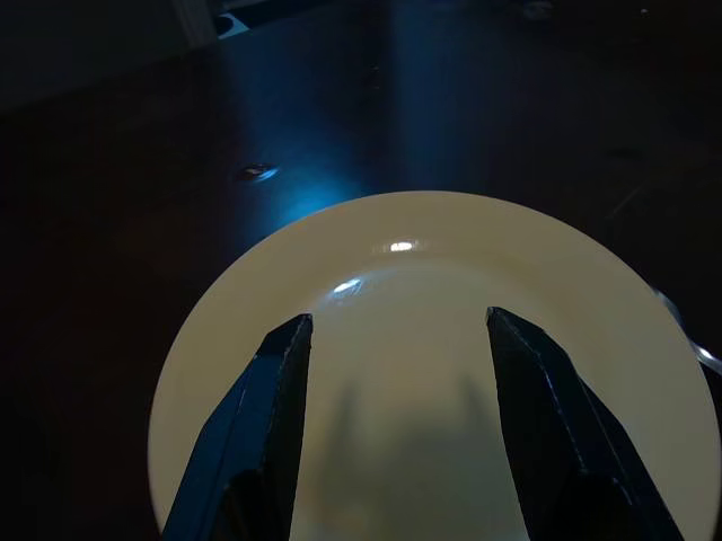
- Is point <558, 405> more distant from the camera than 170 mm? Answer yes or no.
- no
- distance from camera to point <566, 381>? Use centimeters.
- 7.8 cm
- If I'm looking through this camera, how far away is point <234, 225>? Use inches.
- 11.6 in
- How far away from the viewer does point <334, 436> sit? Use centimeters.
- 17.6 cm
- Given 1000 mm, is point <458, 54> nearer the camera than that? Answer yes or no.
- yes
